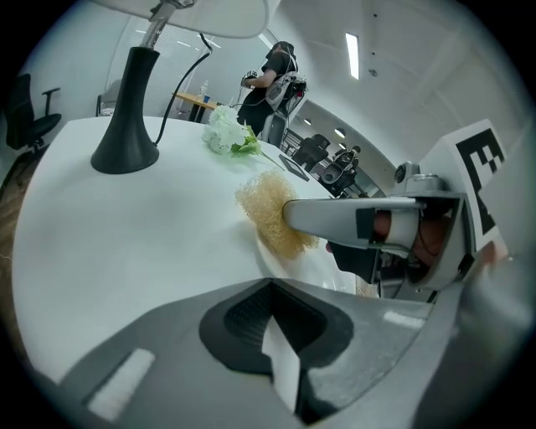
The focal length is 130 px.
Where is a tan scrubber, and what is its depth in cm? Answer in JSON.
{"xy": [263, 197], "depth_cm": 11.5}
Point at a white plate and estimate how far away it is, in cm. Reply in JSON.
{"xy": [316, 268], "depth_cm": 15.9}
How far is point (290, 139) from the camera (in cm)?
322.9
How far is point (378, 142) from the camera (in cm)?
234.9
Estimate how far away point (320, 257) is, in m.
0.181
